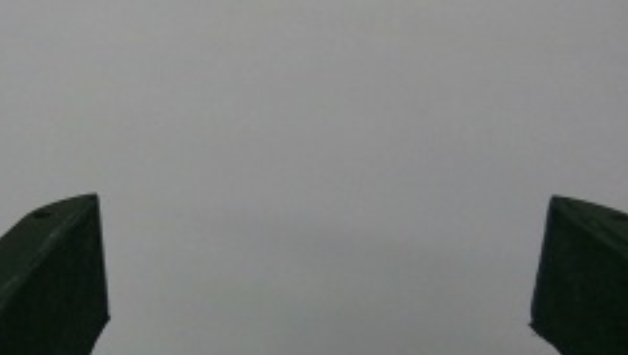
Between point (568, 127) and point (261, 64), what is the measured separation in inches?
5.32

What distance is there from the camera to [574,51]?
287 mm

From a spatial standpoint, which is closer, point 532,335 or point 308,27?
point 532,335

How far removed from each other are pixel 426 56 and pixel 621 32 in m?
0.10

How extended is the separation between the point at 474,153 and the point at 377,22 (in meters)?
0.11

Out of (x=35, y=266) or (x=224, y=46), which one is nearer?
(x=35, y=266)

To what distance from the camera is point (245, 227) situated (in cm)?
19.3

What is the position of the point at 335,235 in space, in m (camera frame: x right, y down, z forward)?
(0.007, 0.019, 0.193)

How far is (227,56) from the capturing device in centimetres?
27.2

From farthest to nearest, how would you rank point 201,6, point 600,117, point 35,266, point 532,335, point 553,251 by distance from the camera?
point 201,6 → point 600,117 → point 532,335 → point 553,251 → point 35,266

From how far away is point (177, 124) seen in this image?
23.2 centimetres

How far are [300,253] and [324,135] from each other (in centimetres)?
6.2

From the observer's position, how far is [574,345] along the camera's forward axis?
0.301ft

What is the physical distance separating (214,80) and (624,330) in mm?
207

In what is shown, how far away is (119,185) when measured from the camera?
20.5cm

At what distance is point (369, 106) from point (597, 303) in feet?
0.56

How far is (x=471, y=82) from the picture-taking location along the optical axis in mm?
264

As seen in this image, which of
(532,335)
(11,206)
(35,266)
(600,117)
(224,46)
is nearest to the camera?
(35,266)

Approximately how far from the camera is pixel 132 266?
178 mm

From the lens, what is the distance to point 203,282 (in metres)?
0.18

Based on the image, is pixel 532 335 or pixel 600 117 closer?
pixel 532 335

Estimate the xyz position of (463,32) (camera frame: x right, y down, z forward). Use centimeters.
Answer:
(7.5, -7.3, 29.7)

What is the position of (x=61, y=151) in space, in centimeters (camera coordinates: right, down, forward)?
(-9.9, -1.0, 21.7)
